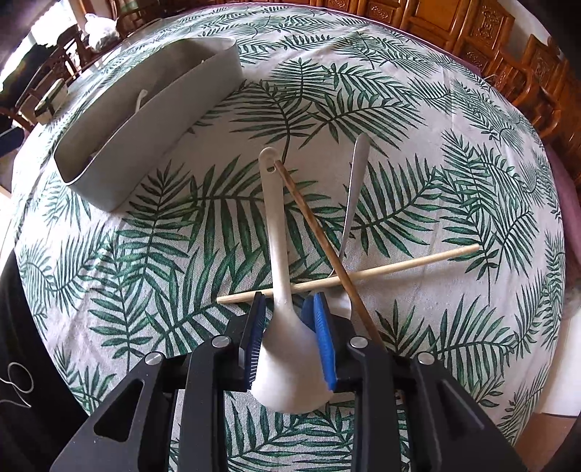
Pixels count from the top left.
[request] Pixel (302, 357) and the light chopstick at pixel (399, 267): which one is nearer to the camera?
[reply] pixel (302, 357)
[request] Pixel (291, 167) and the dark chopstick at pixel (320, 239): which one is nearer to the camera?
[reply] dark chopstick at pixel (320, 239)
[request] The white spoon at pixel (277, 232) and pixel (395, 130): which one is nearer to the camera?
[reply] white spoon at pixel (277, 232)
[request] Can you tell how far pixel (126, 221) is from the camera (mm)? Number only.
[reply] 148
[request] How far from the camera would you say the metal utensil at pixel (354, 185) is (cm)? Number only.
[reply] 15.2
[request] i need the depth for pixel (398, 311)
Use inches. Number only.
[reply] 5.0
